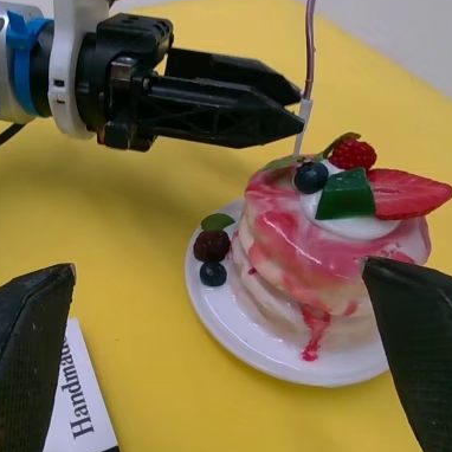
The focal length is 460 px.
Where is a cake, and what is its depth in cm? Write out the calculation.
Pixel: (324, 211)
Endpoints: (275, 334), (374, 154)
Size in the image = sqrt((374 - 275)**2 + (334 - 154)**2) = 205 px
True size ~ 9.4 cm
Distance from the camera = focal length * true size / size in the image = 460 * 9.4 / 205 = 21.1 cm
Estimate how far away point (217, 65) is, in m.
0.249
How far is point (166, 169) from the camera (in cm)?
31.4
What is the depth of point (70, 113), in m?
0.221
